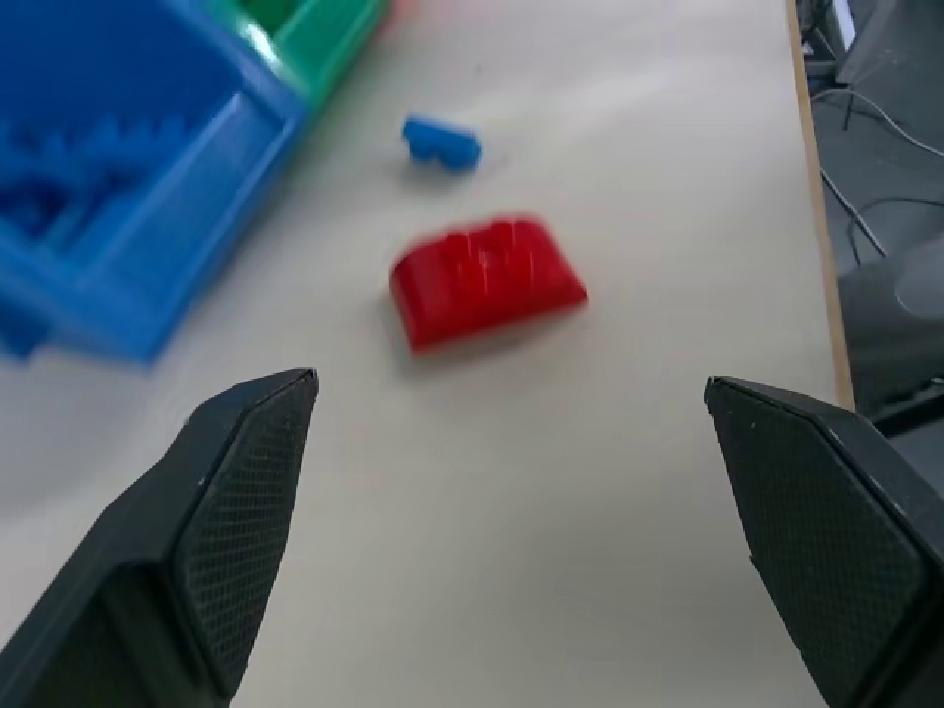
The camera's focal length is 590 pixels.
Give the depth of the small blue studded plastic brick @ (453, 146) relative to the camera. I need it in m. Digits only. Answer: 0.238
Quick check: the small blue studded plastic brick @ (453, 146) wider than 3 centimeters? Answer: nope
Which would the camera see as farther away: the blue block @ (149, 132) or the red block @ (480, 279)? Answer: blue block
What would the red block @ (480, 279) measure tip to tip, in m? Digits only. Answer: 0.057
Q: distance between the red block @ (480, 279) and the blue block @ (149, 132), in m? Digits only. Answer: 0.166
